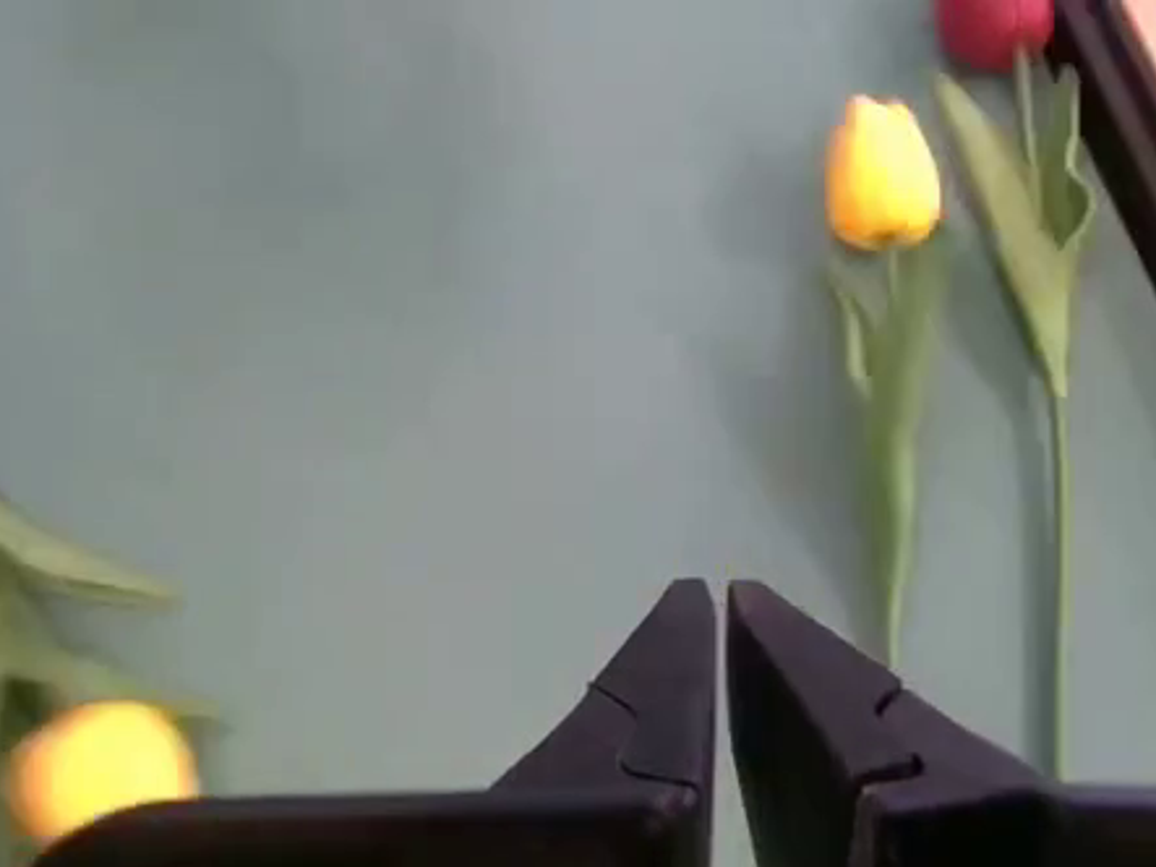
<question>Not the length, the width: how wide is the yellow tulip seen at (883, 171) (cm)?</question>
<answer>3.3 cm</answer>
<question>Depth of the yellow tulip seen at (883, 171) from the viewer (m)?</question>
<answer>0.252 m</answer>
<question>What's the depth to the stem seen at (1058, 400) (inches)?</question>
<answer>9.9 in</answer>
